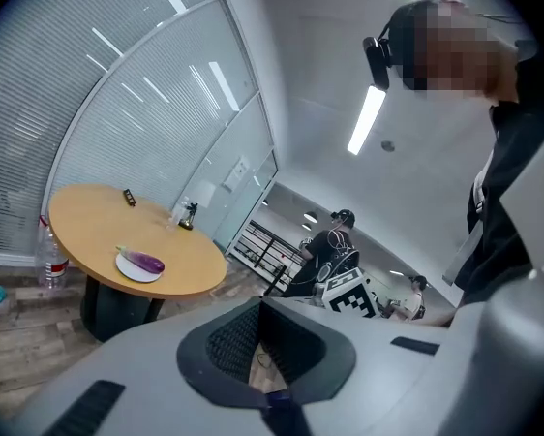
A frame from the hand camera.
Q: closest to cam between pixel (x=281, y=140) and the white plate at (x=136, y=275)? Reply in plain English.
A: Between pixel (x=281, y=140) and the white plate at (x=136, y=275), the one closer to the camera is the white plate at (x=136, y=275).
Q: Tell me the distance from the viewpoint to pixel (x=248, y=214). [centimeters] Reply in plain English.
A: Pixel (x=248, y=214) appears at a camera distance of 314 cm.
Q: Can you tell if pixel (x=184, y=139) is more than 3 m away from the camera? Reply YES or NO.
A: NO
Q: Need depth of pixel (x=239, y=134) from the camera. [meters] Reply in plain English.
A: Relative to the camera, pixel (x=239, y=134) sits at a depth of 1.63 m.
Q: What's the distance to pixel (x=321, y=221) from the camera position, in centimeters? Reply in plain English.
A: Measured from the camera, pixel (x=321, y=221) is 420 cm away.
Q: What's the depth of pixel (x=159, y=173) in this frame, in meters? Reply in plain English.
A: Pixel (x=159, y=173) sits 1.01 m from the camera.
